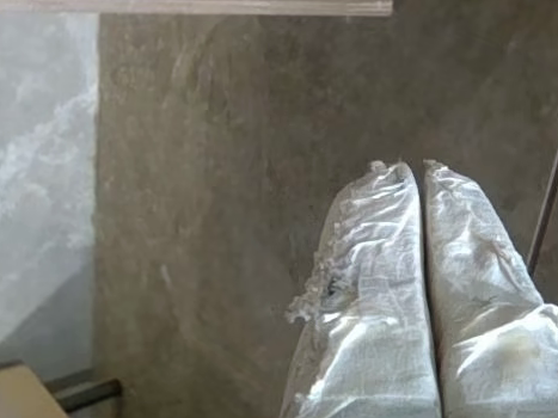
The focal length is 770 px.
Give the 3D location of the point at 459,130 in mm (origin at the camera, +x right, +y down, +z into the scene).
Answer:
(108, -46, 452)

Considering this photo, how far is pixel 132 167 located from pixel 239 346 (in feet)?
0.73

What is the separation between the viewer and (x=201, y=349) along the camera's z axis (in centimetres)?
74.5

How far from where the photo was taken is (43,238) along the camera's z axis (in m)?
0.84

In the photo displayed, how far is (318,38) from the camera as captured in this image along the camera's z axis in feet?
1.78

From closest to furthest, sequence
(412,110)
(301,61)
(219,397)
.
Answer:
(412,110)
(301,61)
(219,397)

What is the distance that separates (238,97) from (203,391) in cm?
29.6

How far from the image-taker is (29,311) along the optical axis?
0.86m

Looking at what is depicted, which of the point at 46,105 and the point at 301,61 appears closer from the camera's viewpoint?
the point at 301,61

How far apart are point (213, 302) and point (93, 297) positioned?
24.3 centimetres

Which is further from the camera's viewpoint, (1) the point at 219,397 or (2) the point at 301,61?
(1) the point at 219,397

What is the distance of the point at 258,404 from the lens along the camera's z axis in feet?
2.25

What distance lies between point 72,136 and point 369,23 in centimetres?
41.2

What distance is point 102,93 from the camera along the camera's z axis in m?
0.80

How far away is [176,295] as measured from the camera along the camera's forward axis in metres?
0.77

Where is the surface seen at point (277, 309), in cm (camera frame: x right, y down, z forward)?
(0.1, 8.3, 63.7)

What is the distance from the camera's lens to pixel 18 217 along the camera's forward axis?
80.9 centimetres

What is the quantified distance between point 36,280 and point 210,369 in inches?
9.24

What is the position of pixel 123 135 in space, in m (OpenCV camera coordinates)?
(-0.152, -0.072, 0.793)

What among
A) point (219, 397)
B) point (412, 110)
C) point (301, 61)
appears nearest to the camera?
point (412, 110)

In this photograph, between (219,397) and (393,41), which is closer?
(393,41)

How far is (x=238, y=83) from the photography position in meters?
0.63

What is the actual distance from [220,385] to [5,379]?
26.6 centimetres
